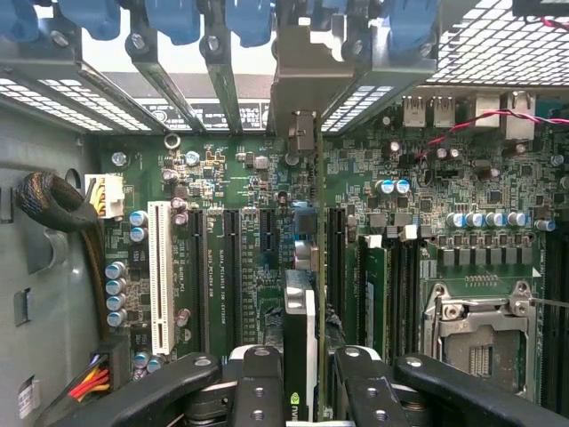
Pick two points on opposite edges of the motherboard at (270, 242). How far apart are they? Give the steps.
True span ≈ 27.5 cm
Edge pixels: (106, 233), (545, 258)
Apparent span = √((545 - 106)² + (258 - 233)²) = 440 px
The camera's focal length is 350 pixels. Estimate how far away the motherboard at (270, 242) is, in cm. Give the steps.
Depth = focal length × true span / apparent span = 350 × 27.5 / 440 = 21.9 cm
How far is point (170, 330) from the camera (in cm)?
19.9
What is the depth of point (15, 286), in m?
0.140
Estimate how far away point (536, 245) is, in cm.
22.4
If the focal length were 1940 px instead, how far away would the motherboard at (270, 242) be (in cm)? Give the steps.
Depth = focal length × true span / apparent span = 1940 × 27.5 / 440 = 121.2 cm
